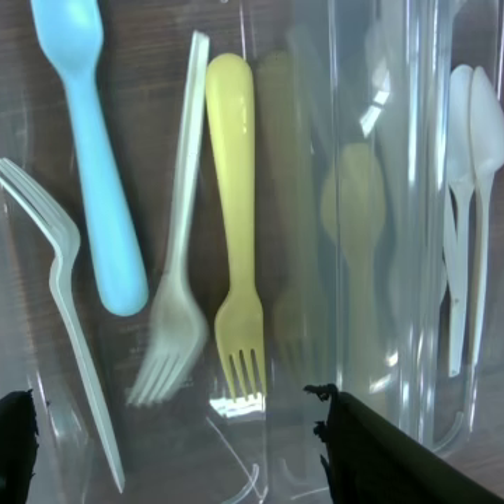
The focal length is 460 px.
**Tell me how to nudge the arm so it's aiming right at the white spoon at (458, 163).**
right: 5.7 in; up: 0.4 in

